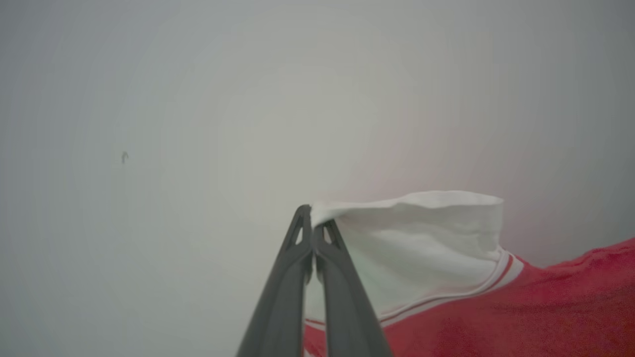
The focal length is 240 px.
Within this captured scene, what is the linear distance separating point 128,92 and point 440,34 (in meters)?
0.296

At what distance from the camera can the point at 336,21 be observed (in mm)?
225

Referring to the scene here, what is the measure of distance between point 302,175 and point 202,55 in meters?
0.147

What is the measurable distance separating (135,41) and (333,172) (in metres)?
0.219

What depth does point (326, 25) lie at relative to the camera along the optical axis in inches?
8.87

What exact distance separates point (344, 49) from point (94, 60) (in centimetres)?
22.3

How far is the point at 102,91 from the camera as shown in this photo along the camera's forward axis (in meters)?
0.209

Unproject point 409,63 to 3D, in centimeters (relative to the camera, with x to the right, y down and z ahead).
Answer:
(8.3, -9.5, 21.5)

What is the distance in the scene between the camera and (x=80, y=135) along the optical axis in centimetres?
21.3

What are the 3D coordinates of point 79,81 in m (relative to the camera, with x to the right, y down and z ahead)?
(-0.209, -0.079, 0.205)

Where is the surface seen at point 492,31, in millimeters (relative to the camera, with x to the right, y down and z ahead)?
(173, -135, 229)

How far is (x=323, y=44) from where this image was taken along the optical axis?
0.229 metres

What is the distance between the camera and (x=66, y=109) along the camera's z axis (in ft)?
0.683

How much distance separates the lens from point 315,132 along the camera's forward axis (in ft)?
0.815

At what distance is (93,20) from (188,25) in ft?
0.266

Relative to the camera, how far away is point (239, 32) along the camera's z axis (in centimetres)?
21.8

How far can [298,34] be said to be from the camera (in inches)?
8.81
